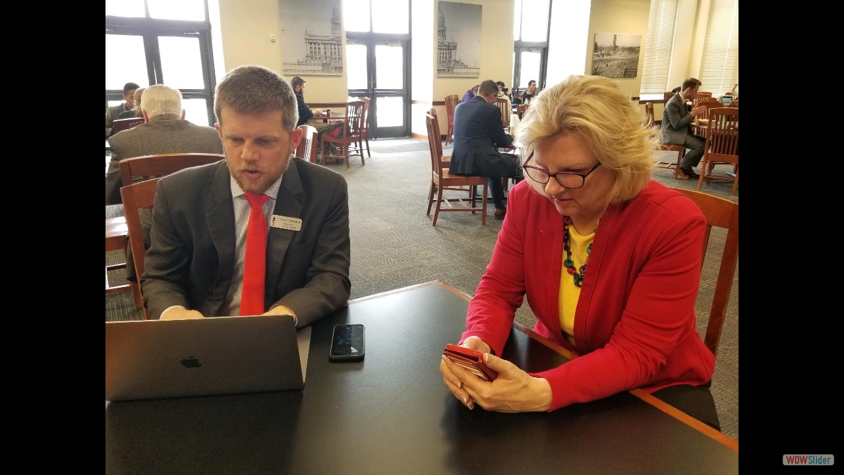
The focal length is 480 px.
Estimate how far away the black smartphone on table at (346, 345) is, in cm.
101.9
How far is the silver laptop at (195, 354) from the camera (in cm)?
79.0
